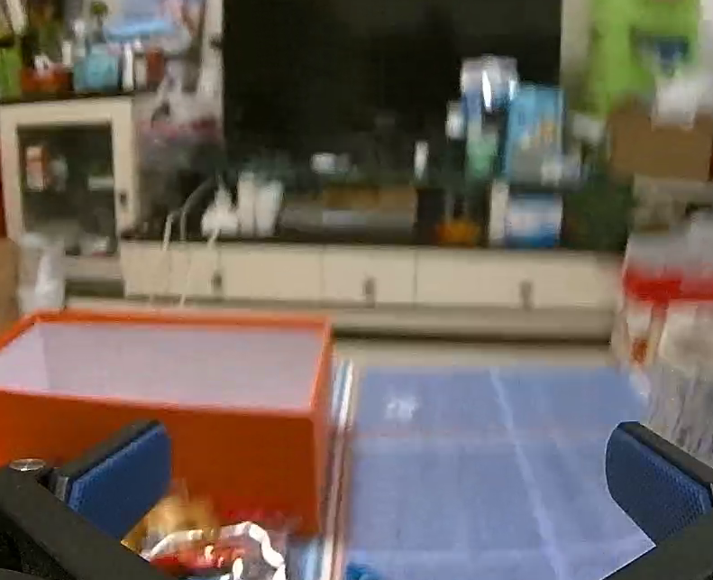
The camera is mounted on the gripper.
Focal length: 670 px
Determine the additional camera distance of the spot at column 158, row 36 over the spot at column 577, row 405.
1.40 meters

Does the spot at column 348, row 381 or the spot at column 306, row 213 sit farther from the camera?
the spot at column 306, row 213

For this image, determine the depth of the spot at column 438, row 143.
1.83 meters

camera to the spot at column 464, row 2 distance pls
1.80 meters

